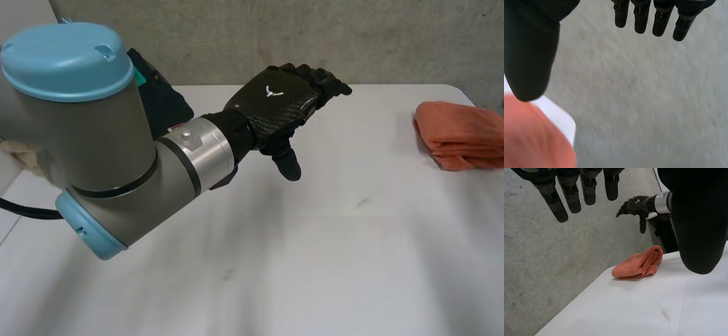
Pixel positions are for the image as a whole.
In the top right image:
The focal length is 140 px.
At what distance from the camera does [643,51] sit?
533 millimetres

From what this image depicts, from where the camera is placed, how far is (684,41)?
554 millimetres

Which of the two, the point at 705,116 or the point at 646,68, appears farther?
the point at 705,116

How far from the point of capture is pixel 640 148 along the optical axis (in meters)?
0.635

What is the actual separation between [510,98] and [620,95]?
37.2cm

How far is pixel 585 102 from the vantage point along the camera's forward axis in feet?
1.762

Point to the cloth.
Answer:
[532, 140]

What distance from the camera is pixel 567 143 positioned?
0.947ft

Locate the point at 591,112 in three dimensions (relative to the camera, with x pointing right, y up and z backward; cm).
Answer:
(-9.2, -12.0, -55.2)

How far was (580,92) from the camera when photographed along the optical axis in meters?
0.525

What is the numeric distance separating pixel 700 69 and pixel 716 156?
0.503 meters

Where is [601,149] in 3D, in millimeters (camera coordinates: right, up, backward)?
(-57, -292, -599)

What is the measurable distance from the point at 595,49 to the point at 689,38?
0.383 m

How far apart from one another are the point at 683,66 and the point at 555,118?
53.1cm

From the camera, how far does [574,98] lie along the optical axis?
1.727 feet

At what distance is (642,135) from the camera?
2.030 ft

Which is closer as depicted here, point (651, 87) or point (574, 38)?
point (574, 38)

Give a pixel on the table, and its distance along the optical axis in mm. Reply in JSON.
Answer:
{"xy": [560, 117], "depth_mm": 467}
